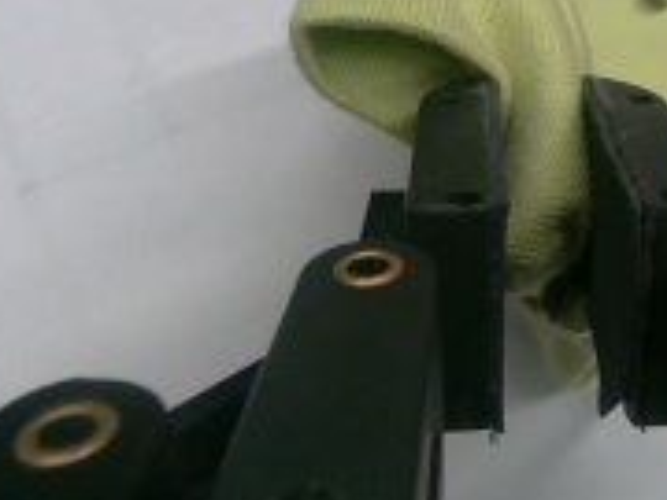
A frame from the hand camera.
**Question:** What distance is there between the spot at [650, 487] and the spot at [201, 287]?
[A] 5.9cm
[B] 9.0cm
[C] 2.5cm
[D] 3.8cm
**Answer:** [B]

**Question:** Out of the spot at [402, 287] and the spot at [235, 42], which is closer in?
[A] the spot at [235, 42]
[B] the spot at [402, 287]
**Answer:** [B]

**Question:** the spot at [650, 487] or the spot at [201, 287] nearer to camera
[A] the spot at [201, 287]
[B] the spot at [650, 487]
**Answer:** [B]

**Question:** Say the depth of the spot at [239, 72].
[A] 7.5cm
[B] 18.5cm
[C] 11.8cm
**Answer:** [B]

